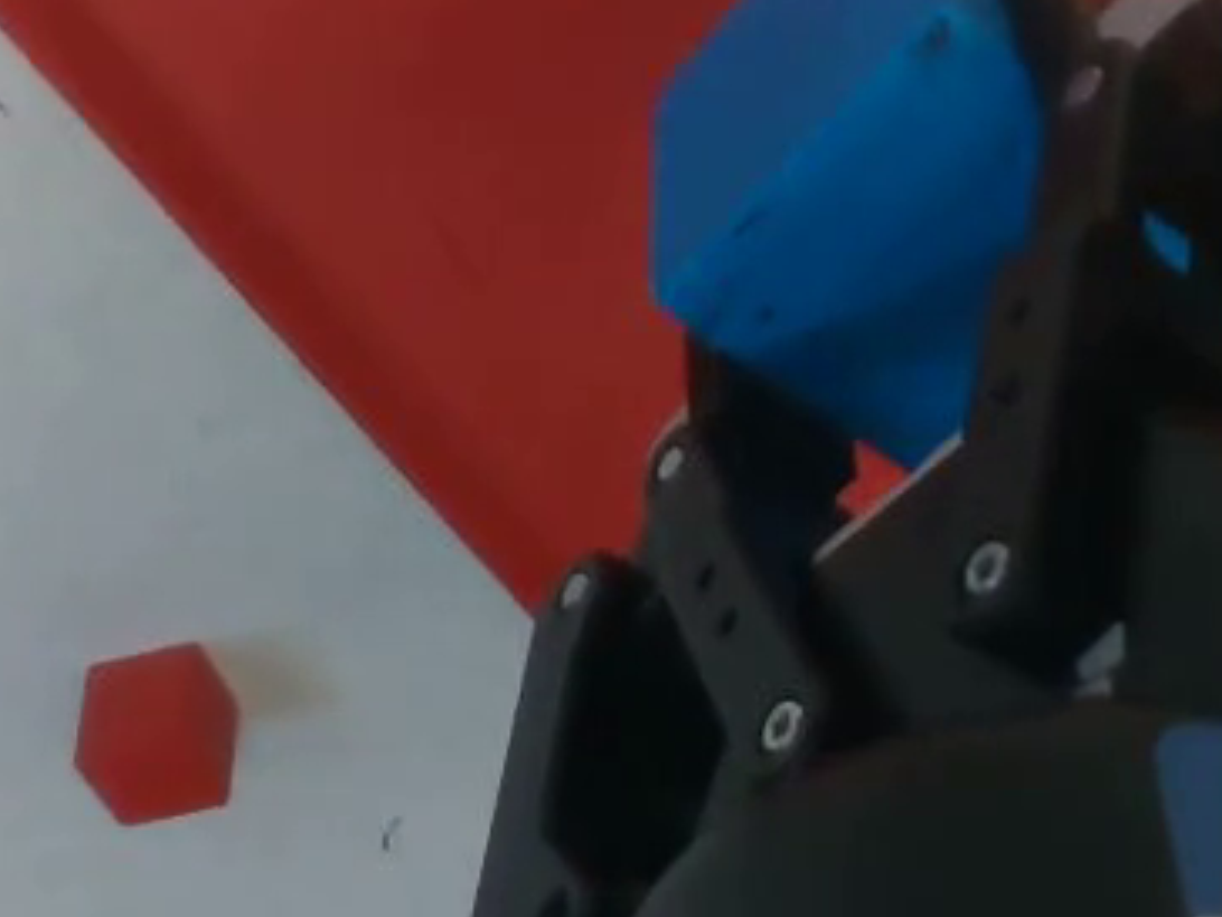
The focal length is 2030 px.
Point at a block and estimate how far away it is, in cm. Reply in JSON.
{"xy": [162, 720], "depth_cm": 48.7}
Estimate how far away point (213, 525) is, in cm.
47.4
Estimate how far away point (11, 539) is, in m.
0.47
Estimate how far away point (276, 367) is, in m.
0.44
